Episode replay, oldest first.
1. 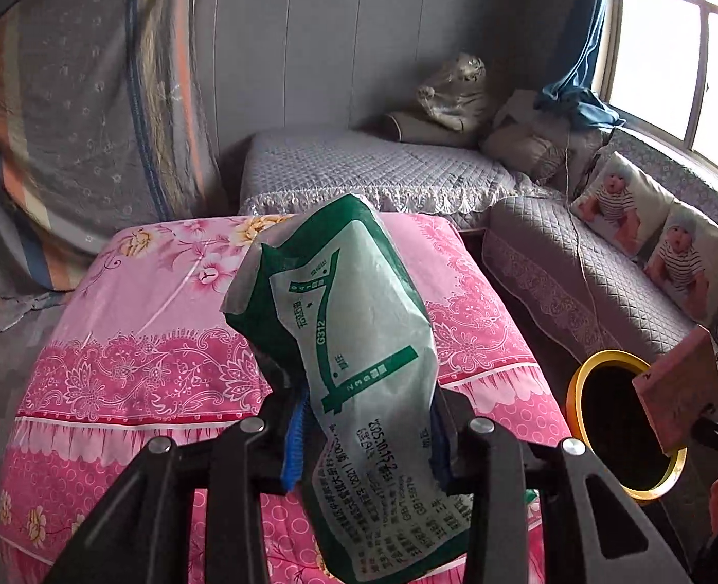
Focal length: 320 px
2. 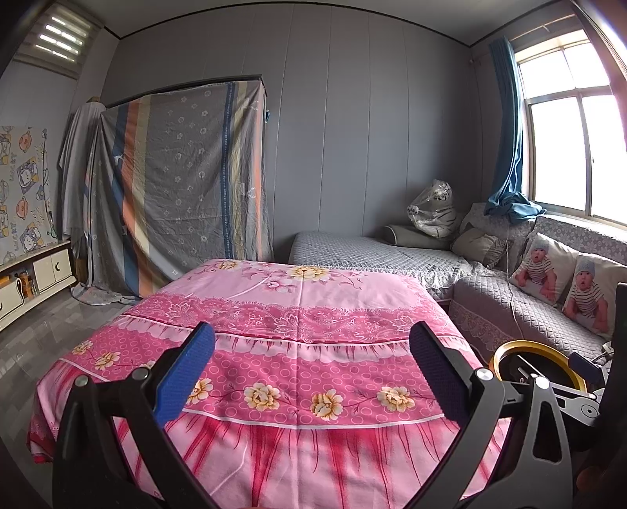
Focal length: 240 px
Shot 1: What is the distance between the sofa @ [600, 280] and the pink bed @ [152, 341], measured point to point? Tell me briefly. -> Estimated: 1064 mm.
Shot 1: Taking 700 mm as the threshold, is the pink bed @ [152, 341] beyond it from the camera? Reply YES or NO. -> NO
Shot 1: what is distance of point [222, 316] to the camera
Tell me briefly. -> 384 mm.
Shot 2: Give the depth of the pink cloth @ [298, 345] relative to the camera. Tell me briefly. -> 387 mm or so.
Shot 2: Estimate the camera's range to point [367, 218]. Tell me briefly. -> That's 2117 mm.
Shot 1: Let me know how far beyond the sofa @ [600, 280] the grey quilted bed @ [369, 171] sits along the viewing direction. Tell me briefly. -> About 405 mm further away.
